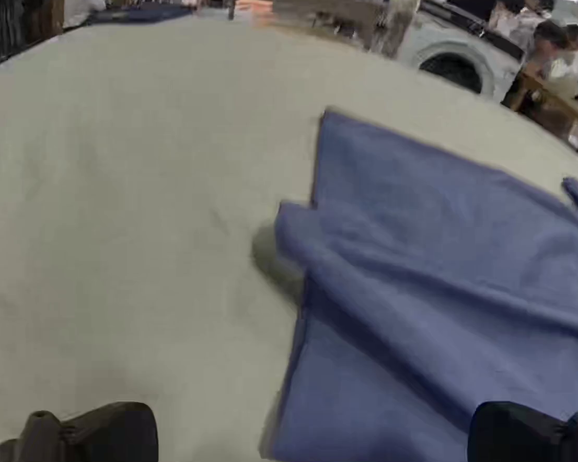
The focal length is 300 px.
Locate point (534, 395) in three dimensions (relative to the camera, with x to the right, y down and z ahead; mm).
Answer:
(134, 87, 107)

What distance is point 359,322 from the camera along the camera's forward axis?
161mm

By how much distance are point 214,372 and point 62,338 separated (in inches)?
3.35

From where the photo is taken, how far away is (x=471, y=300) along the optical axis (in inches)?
6.97

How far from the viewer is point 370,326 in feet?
0.52

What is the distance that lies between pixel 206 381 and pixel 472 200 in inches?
10.95

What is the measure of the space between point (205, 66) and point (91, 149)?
0.818 ft

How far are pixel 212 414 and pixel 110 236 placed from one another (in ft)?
0.41

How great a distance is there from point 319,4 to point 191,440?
1.59m

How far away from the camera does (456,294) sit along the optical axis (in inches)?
7.02

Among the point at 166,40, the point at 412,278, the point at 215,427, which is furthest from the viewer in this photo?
the point at 166,40

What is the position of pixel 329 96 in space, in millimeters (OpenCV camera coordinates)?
(53, -186, 384)

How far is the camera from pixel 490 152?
40.6 centimetres

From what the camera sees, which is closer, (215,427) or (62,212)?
(215,427)

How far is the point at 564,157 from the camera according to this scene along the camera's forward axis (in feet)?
2.13

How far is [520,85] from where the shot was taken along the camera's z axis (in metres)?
1.13

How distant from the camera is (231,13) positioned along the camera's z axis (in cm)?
139.4

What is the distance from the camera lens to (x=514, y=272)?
205mm

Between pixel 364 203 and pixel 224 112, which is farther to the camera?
pixel 224 112

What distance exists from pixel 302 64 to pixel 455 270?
449mm

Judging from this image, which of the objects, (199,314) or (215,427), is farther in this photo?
(199,314)

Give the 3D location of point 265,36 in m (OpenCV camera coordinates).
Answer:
(-0.064, -0.478, 0.636)

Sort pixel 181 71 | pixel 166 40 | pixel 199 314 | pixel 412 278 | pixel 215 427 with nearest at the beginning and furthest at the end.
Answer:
pixel 215 427, pixel 199 314, pixel 412 278, pixel 181 71, pixel 166 40
